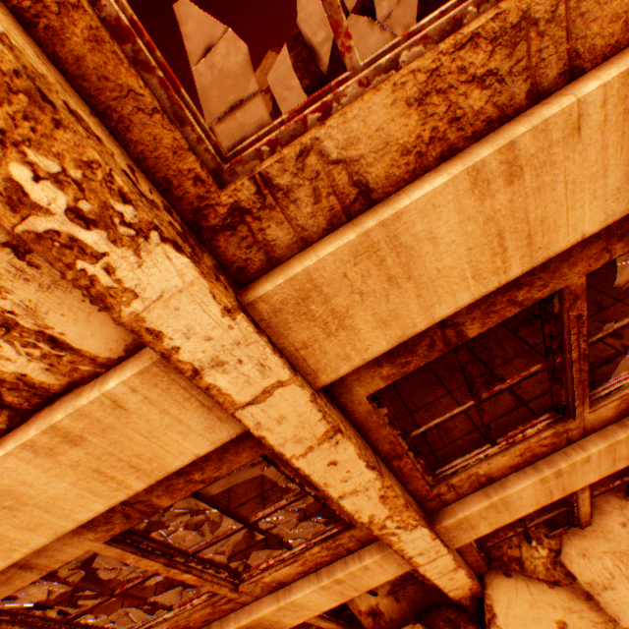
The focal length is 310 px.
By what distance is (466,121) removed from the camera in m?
1.28

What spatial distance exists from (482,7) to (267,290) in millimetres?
1311

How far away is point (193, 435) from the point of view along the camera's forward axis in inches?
66.9

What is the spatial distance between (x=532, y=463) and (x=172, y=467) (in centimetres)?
313

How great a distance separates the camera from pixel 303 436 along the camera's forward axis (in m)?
1.78

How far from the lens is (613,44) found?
49.0 inches

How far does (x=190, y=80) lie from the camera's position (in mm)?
6477

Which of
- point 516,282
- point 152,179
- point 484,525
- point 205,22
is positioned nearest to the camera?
point 152,179

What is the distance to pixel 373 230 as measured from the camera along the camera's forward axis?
1304 mm

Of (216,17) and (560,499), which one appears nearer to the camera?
(560,499)

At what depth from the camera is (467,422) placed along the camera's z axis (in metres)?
3.58

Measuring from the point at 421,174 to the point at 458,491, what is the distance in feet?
9.58

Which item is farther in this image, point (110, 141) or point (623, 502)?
point (623, 502)

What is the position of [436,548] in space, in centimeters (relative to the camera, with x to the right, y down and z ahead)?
(118, 227, 304)

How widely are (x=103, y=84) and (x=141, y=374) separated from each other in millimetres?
1104

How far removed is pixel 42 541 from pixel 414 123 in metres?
3.01

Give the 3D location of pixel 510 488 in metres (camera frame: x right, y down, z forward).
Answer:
(1.81, 1.61, 2.90)

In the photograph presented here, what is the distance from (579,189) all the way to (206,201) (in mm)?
1617

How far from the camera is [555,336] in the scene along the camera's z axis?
2.17 m

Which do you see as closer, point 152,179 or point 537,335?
point 152,179

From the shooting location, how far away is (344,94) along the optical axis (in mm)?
1193

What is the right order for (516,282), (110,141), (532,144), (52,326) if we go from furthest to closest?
(516,282) → (52,326) → (532,144) → (110,141)

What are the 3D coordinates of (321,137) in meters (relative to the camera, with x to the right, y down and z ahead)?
(0.03, -0.68, 1.20)
